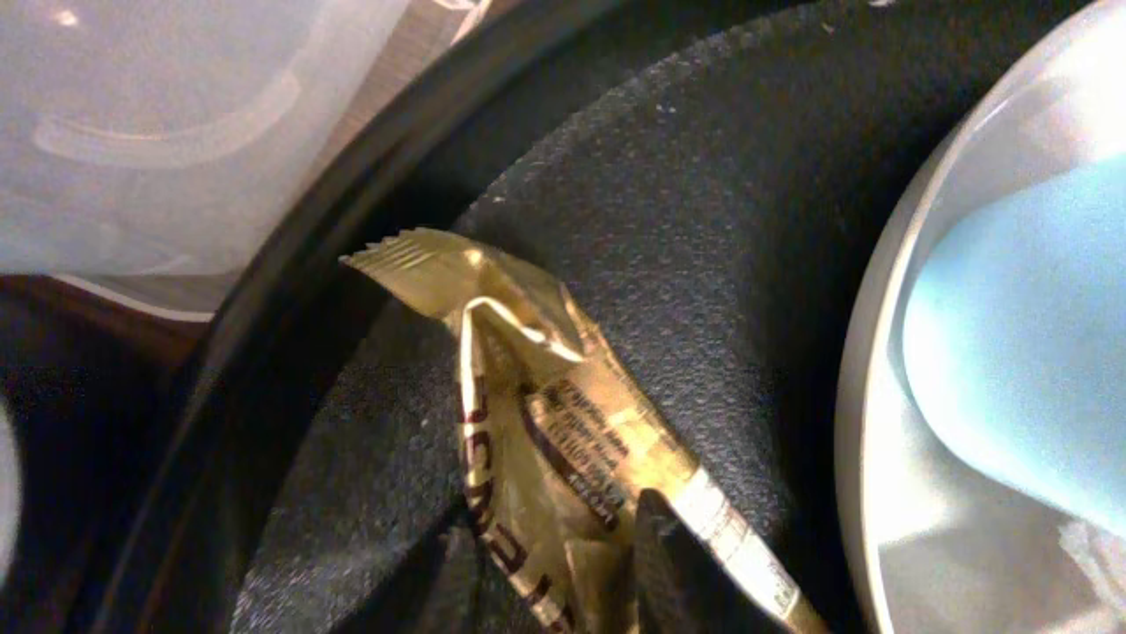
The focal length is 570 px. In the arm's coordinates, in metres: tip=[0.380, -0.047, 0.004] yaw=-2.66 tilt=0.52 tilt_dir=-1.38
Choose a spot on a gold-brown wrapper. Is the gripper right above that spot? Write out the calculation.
Gold-brown wrapper: at (569, 442)
Going straight down, the gripper lands at: (559, 521)
Gap right in the picture ≈ 0.000 m
Gap up in the picture ≈ 0.015 m
Picture right, in the arm's axes = (cos(yaw), sin(yaw)) = (cos(-2.66), sin(-2.66)) = (-0.886, -0.463)
Picture up, in the arm's axes = (-sin(yaw), cos(yaw)) = (0.463, -0.886)
Move = gap right * picture right + gap up * picture up = 0.000 * (-0.886, -0.463) + 0.015 * (0.463, -0.886) = (0.007, -0.013) m
Goal = tip + move = (0.380, -0.047) + (0.007, -0.013) = (0.387, -0.060) m
Length of the move = sqrt(0.007^2 + (-0.013)^2) = 0.015 m
Lined up (within 0.02 m)? 0.015 < 0.02, so yes
